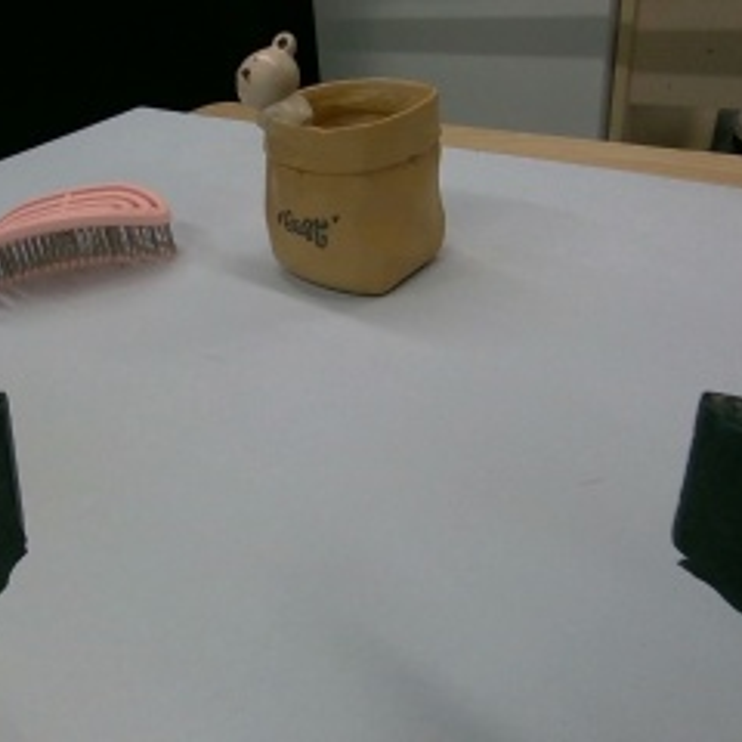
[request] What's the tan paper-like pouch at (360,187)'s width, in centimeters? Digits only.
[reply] 7.7
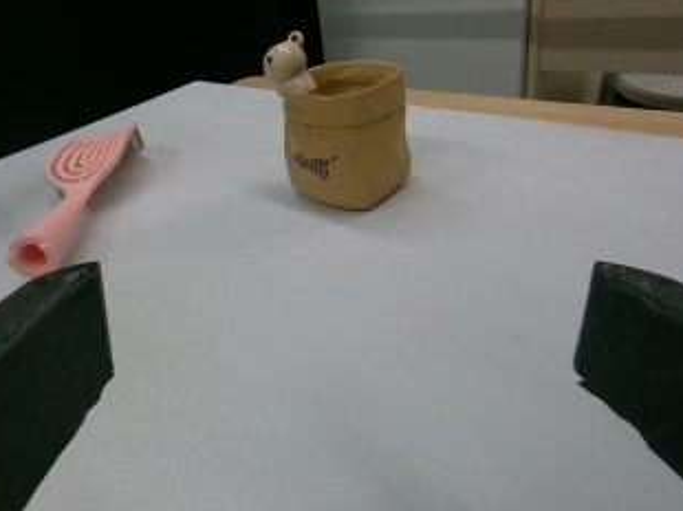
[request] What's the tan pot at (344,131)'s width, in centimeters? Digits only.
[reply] 7.7
